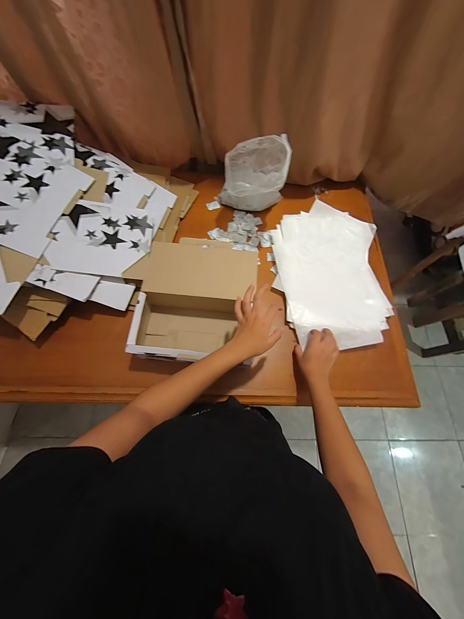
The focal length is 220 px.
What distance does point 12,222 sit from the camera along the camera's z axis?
53.2 centimetres

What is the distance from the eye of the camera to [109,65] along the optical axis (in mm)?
532

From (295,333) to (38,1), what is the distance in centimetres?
90.1

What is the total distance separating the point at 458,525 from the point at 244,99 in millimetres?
2046

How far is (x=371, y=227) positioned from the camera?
70.1 cm

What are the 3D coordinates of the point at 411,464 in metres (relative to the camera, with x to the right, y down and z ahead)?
(0.967, 0.836, 1.199)

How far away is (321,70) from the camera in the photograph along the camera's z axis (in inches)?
18.98

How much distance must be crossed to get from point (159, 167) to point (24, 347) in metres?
0.71

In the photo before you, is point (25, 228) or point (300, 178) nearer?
point (25, 228)

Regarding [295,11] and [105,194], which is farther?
[105,194]

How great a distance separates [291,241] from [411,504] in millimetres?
1481

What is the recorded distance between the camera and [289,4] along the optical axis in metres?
0.42

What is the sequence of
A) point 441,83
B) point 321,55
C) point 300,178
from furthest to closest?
point 300,178 → point 441,83 → point 321,55

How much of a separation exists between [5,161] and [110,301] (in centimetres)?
43.0

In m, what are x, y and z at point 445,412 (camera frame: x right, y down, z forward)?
(1.256, 0.609, 1.312)

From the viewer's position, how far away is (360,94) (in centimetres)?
54.8

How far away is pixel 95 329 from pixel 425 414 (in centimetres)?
173.9

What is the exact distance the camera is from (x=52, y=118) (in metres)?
0.65

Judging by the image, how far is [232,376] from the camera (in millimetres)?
568

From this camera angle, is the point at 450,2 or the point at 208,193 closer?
the point at 450,2

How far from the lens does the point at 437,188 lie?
787mm

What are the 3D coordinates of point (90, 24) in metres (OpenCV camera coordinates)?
(-0.303, -0.611, 0.478)

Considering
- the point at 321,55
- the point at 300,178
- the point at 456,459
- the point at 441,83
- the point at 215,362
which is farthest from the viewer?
the point at 456,459
